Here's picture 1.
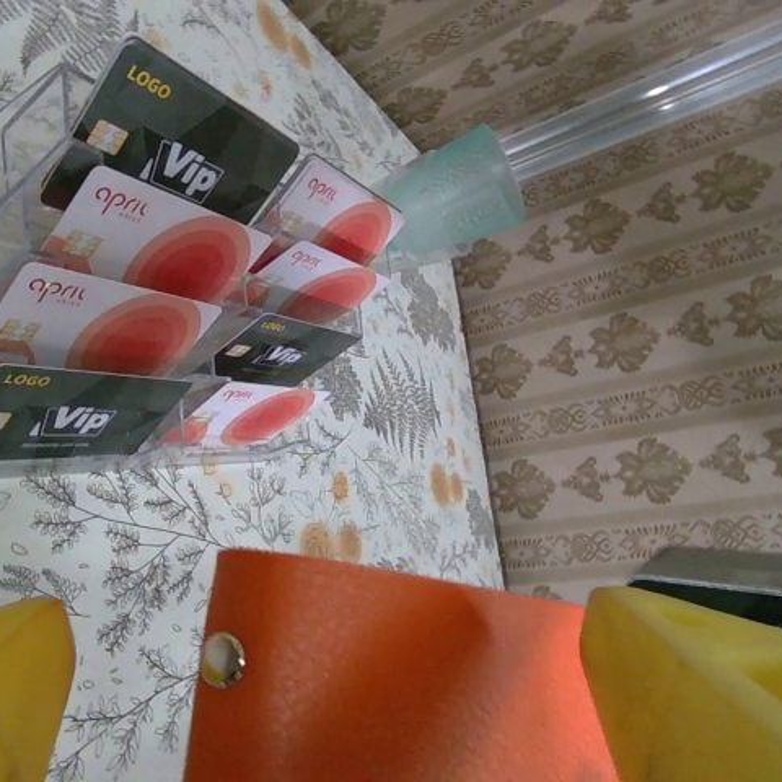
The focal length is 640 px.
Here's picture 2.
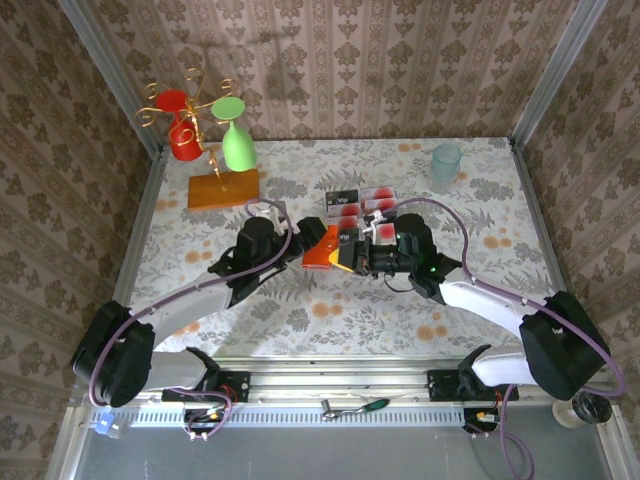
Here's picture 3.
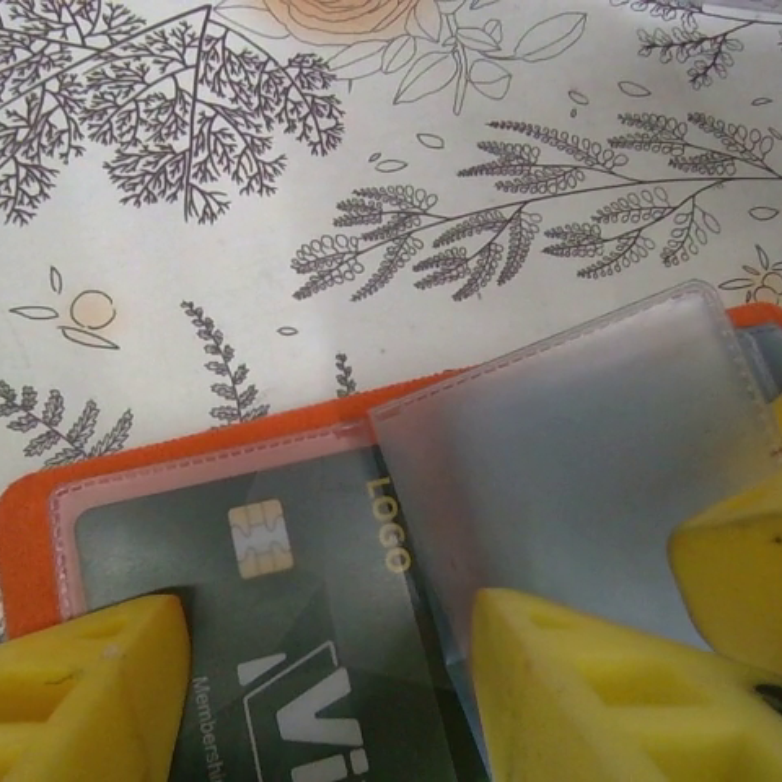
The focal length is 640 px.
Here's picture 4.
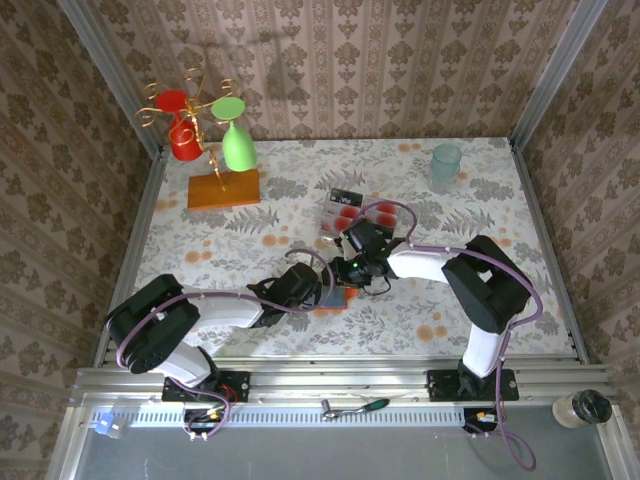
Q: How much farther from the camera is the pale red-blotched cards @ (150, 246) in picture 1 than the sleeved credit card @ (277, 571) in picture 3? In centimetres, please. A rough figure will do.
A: 12 cm
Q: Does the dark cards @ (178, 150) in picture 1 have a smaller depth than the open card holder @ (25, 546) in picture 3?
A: No
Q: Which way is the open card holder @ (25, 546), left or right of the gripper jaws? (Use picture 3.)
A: Left
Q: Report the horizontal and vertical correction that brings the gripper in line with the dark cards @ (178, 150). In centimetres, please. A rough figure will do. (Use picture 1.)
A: Left 5 cm, then up 5 cm
